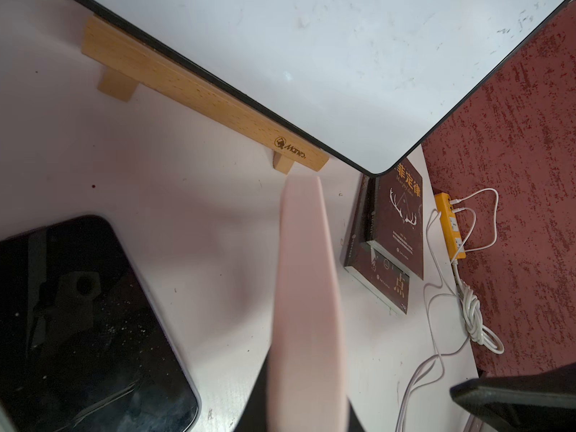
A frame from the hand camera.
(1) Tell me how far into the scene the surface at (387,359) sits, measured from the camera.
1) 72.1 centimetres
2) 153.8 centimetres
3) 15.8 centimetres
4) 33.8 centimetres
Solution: 4
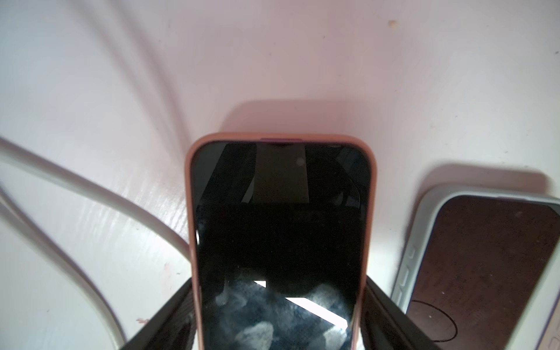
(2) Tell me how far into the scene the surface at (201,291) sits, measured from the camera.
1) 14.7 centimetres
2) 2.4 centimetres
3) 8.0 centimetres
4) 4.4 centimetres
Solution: 3
